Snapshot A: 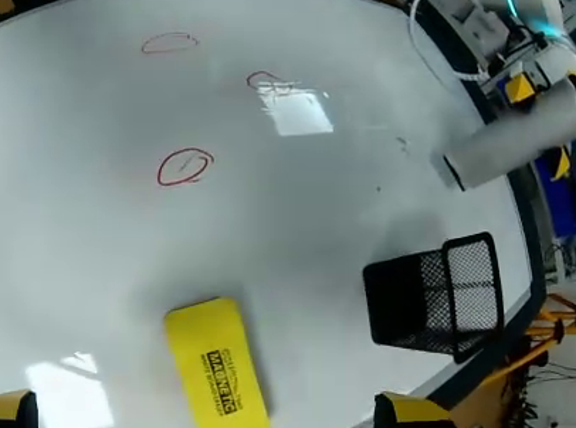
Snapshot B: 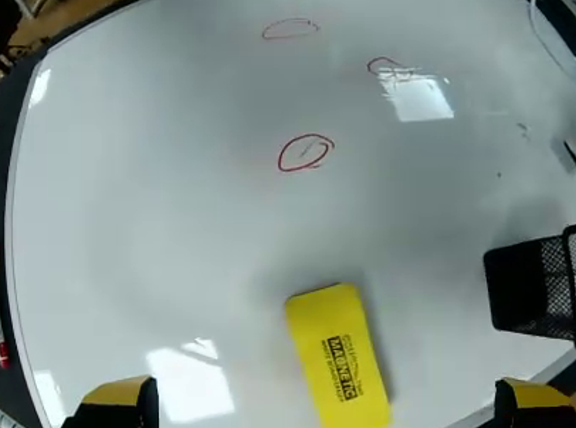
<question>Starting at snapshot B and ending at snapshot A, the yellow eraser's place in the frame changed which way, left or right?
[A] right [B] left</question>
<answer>B</answer>
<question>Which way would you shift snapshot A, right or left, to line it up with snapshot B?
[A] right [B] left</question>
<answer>A</answer>
